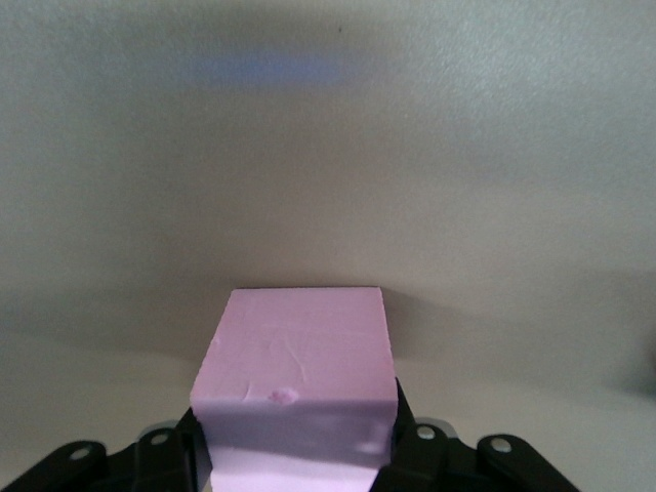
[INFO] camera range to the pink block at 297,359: 13.0cm
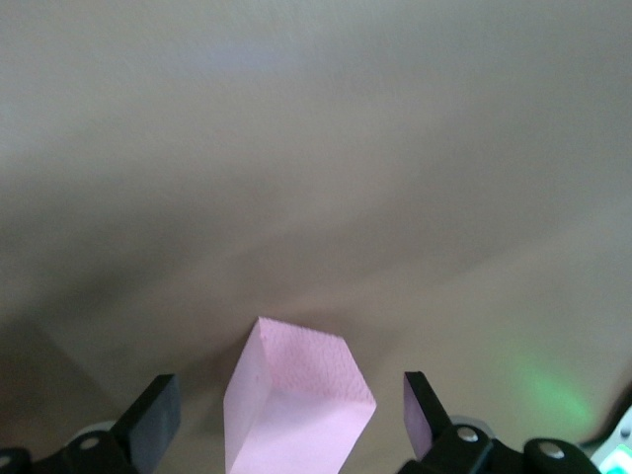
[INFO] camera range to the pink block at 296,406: 17.7cm
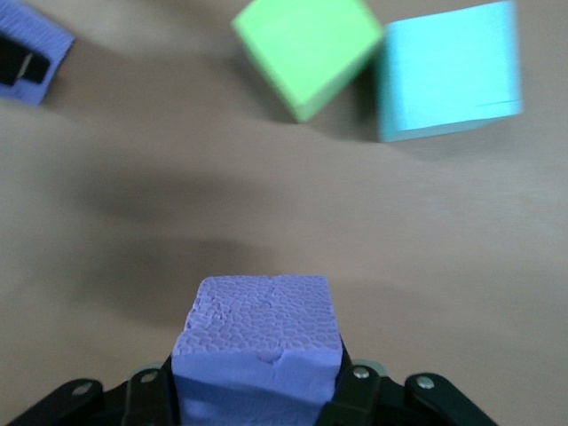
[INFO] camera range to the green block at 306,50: 17.9cm
